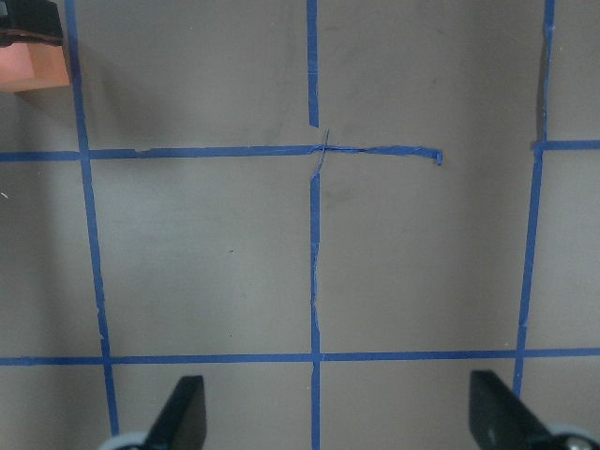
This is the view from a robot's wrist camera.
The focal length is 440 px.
Question: How far in front of the tool tip does the orange block sit along the gripper's pointing direction, ignoring sideways offset? Use m. No need to be exact.
Answer: Approximately 0.25 meters

Question: up or down in the picture so the gripper points at the orange block
Answer: Up

Question: Side offset from my fingertips to the orange block? Use m. No need to be exact.
Answer: Left 0.26 meters

